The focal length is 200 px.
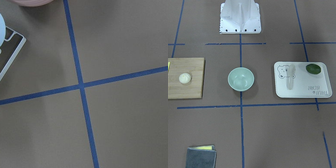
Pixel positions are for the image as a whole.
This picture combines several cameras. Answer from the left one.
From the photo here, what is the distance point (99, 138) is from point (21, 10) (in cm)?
32.8

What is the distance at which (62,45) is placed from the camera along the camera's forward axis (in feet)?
1.446

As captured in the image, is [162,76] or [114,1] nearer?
[162,76]

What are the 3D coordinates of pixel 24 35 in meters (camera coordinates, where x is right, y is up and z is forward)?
(-0.129, 0.105, 0.455)

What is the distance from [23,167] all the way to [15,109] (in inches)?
4.58

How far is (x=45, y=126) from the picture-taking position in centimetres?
41.8

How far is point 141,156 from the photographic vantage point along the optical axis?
0.385 metres

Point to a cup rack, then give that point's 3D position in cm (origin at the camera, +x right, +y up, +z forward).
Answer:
(4, 72), at (-16.5, 2.4, 44.1)

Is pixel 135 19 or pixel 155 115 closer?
pixel 155 115

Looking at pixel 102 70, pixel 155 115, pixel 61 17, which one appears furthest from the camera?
pixel 61 17

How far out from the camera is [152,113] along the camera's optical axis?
39.4cm

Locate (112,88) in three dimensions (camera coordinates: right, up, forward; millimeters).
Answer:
(60, -10, 413)

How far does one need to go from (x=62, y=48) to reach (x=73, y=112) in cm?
14.0

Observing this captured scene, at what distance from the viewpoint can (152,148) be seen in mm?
384

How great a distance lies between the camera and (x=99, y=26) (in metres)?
0.437

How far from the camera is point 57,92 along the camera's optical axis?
0.426 m

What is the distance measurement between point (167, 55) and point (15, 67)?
0.323m

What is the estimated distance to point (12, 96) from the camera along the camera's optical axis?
1.433 ft
